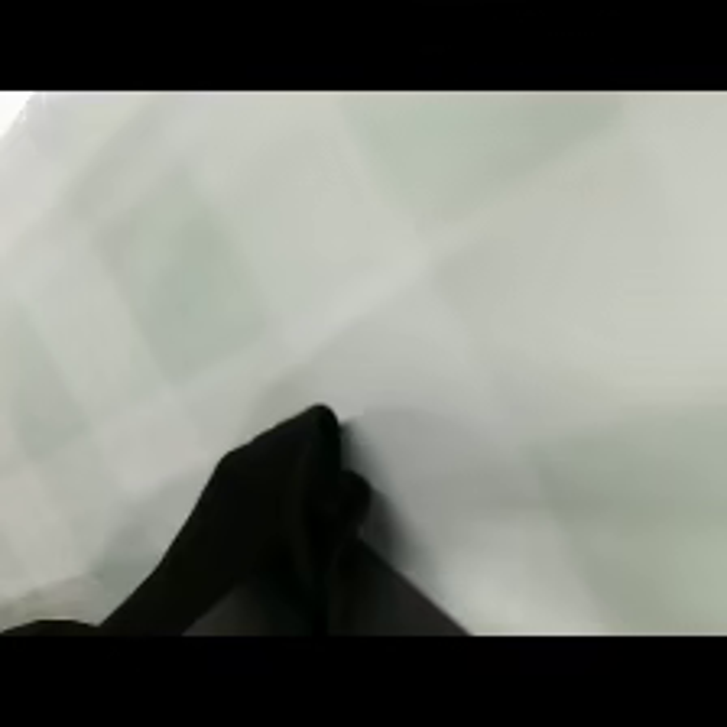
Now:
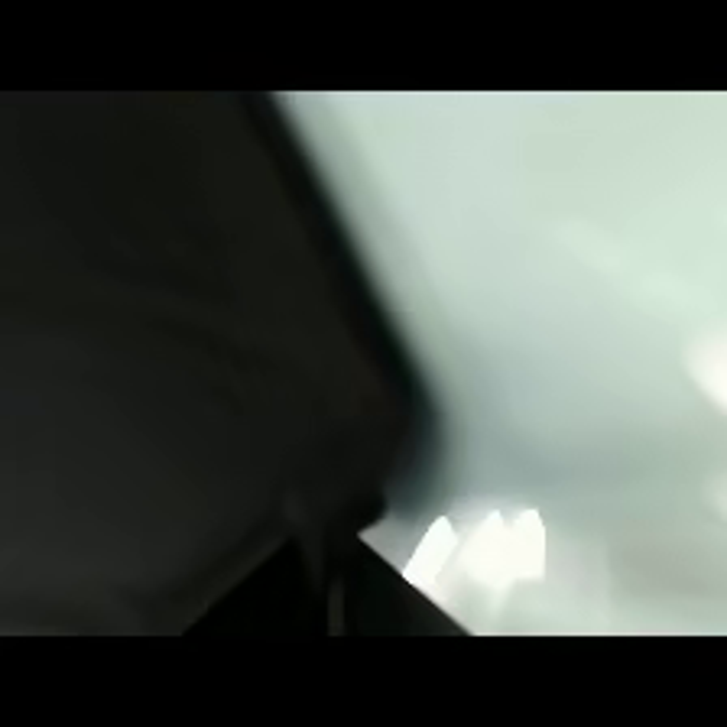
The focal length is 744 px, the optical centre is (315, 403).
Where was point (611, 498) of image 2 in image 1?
out of view
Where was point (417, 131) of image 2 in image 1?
out of view
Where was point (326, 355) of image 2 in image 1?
out of view
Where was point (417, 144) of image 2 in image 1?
out of view
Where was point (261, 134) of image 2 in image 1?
out of view
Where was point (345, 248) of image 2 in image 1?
out of view
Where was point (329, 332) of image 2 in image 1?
out of view
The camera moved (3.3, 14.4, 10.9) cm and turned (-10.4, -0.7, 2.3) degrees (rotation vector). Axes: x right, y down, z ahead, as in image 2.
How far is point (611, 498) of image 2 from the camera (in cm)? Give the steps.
In image 1: out of view, so can't triangulate
Depth: about 13.9 cm
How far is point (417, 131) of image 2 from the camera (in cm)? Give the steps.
In image 1: out of view, so can't triangulate
Depth: about 12.0 cm
